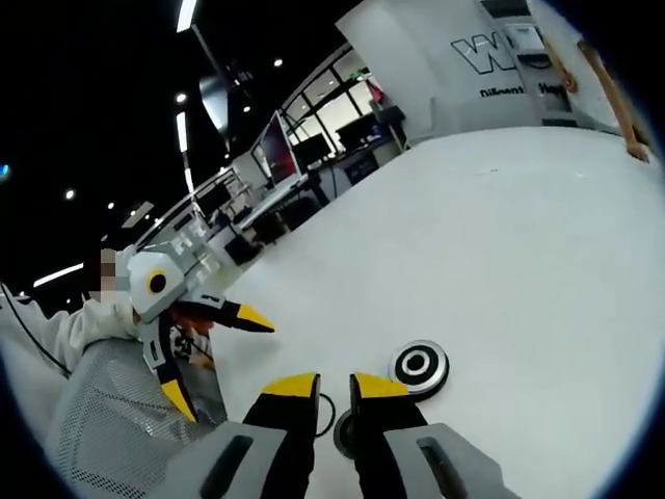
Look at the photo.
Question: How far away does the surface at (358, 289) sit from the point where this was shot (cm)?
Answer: 26.3 centimeters.

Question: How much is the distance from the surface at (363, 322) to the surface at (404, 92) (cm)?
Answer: 246.6 centimeters.

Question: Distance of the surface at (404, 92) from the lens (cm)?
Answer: 167.6 centimeters.

